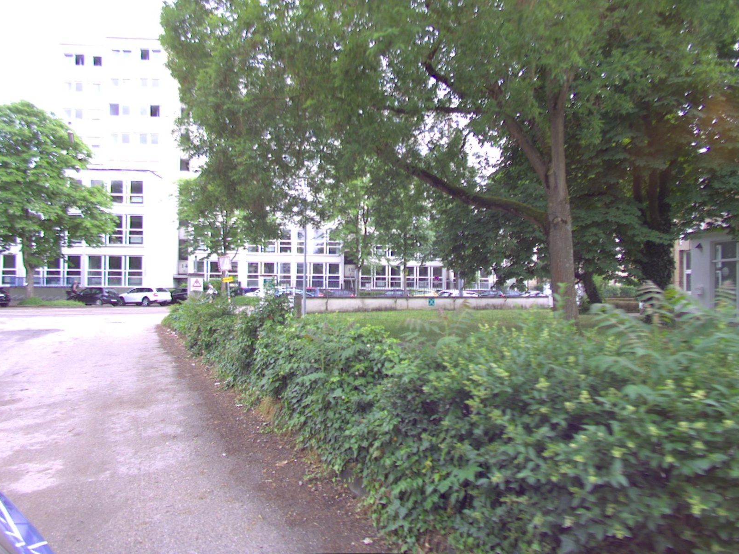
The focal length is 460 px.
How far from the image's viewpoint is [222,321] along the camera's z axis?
893 cm

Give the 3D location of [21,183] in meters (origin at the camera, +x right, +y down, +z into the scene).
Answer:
(-22.24, -5.79, 29.19)

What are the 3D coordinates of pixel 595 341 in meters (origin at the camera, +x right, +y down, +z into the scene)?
(4.33, 1.21, 8.89)

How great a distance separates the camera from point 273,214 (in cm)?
1423

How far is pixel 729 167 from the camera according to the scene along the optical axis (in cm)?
1186

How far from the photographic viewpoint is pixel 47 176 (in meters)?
33.6

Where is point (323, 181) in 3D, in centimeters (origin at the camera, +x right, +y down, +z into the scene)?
(-165, -332, 1640)

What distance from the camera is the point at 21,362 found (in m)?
9.18

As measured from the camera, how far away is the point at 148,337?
43.5ft

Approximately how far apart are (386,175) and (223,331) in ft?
14.8

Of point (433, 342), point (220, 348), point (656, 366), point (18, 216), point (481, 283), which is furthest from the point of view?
point (481, 283)

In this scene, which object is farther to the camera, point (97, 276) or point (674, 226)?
point (97, 276)

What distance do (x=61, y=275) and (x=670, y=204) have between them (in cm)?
4663

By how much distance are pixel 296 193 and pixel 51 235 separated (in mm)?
26817

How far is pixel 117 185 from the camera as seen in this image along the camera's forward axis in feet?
145

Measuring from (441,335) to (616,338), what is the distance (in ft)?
12.9

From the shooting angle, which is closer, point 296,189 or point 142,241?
point 296,189

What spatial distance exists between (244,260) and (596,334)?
44565 mm

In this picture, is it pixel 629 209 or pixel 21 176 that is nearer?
pixel 629 209

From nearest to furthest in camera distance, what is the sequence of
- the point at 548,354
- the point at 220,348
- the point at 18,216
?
1. the point at 548,354
2. the point at 220,348
3. the point at 18,216

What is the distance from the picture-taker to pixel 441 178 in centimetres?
1129

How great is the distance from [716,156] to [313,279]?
42.7m

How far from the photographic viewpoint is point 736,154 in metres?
12.4
